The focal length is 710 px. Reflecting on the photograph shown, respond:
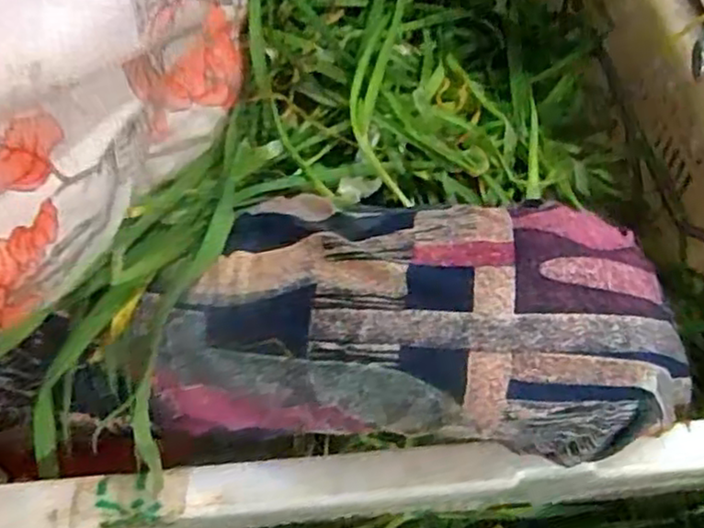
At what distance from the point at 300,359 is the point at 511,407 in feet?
0.296

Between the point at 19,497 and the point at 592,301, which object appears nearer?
the point at 592,301

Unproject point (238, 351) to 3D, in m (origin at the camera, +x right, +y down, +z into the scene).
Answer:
(-0.046, 0.037, 0.315)

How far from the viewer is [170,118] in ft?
1.223

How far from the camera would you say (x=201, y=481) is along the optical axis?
34.8 cm

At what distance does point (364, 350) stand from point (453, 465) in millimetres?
87

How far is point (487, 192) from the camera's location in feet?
1.524

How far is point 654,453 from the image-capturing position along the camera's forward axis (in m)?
0.330

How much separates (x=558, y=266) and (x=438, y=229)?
0.182 ft

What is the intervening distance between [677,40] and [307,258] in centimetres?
26.0

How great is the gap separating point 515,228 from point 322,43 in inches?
9.20

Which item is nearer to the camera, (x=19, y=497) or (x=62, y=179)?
(x=62, y=179)

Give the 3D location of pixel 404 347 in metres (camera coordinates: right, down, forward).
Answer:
(0.022, 0.032, 0.277)

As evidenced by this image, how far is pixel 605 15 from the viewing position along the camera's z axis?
526 millimetres

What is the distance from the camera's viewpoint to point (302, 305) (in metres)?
0.304

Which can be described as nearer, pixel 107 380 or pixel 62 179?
pixel 62 179

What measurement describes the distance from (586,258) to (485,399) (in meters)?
0.067

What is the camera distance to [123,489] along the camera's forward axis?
0.354m

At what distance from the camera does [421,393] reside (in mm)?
276

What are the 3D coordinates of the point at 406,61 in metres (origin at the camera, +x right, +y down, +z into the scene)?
(0.039, -0.135, 0.469)

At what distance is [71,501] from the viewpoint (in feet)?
1.177
